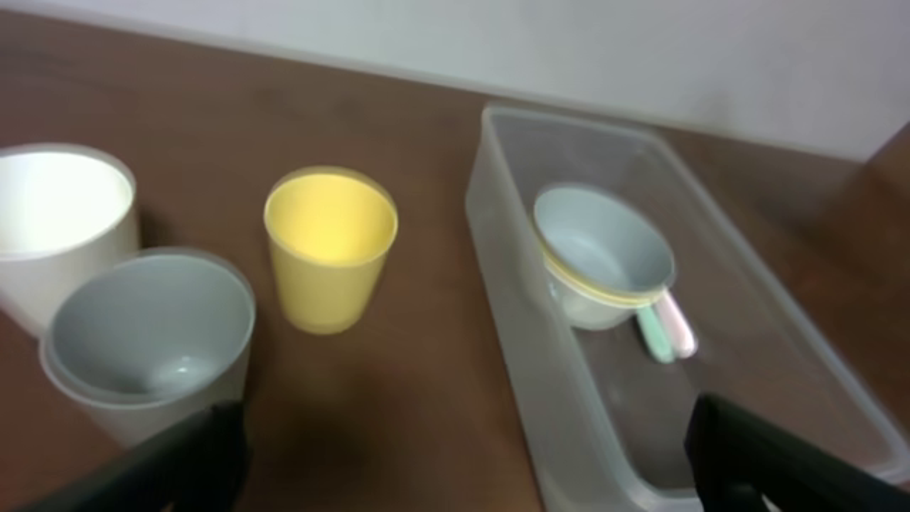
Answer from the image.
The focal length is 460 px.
From the hand's current position, the yellow cup at (330, 206) is to the left.
Compared with the fingertips, the white cup at (67, 185) sits off to the side by 22 cm left.
In the pointing direction, the distance still to close between the jaws and the yellow cup at (330, 206) is 22 cm.
For the fingers to line up with the container at (804, 384), the hand should shift 22 cm right.
